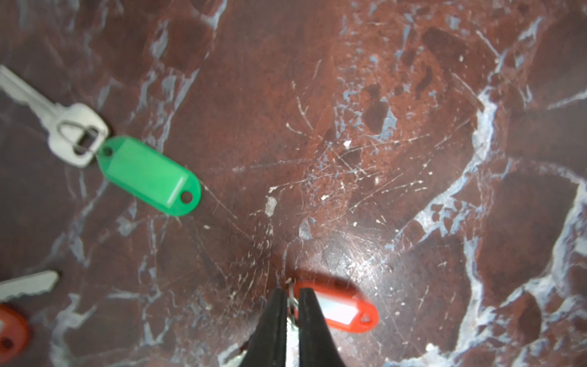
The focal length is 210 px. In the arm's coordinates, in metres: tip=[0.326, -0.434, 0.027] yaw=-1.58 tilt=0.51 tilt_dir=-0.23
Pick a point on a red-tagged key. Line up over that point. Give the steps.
Red-tagged key: at (340, 310)
Going straight down, the gripper lands at: (289, 285)
Offset right in the image ≈ 0.025 m
Offset up in the image ≈ -0.010 m
Image right, in the arm's axes = (cos(yaw), sin(yaw)) = (cos(-1.58), sin(-1.58)) = (-0.009, -1.000)
Image up, in the arm's axes = (-sin(yaw), cos(yaw)) = (1.000, -0.009)
Move = offset right × image right + offset up × image up = 0.025 × (-0.009, -1.000) + (-0.010) × (1.000, -0.009) = (-0.010, -0.025) m
Goal = tip + move = (0.326, -0.434) + (-0.010, -0.025) = (0.316, -0.459) m
Distance to move = √((-0.010)² + (-0.025)²) = 0.027 m
Lined up before moving (within 0.02 m)? 0.027 ≥ 0.02, so no
